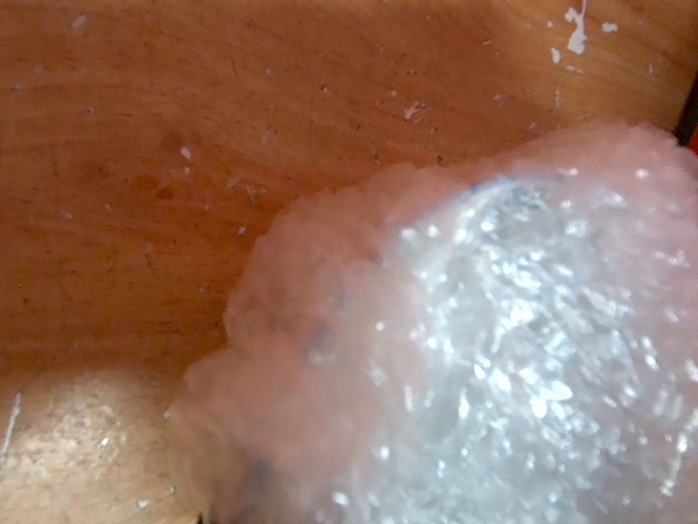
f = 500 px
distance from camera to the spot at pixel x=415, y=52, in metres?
0.150 metres

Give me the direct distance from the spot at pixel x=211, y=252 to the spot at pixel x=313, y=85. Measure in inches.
1.9 inches

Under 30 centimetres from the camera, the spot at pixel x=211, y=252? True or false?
True

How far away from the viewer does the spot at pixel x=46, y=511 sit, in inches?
4.3 inches

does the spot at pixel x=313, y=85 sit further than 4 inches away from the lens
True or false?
True

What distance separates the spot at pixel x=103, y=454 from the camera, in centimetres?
11.6 centimetres

